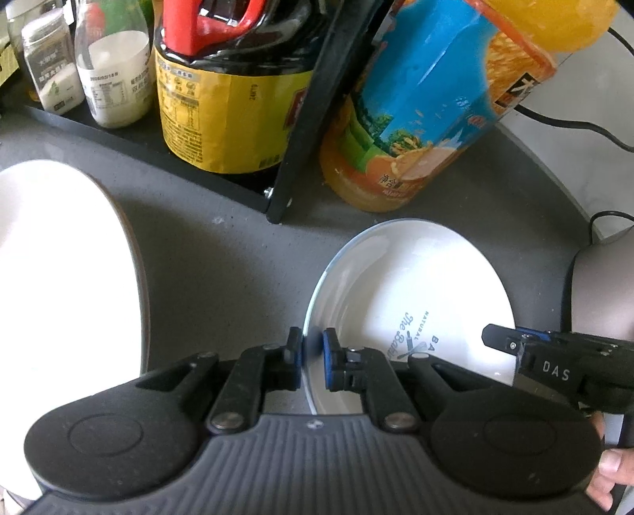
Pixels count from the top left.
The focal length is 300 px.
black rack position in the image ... x=293, y=158
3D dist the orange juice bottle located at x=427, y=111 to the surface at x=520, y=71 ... 0.052 m
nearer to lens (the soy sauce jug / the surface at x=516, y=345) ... The soy sauce jug
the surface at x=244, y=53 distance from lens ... 0.097 m
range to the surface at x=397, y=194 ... 0.189 m
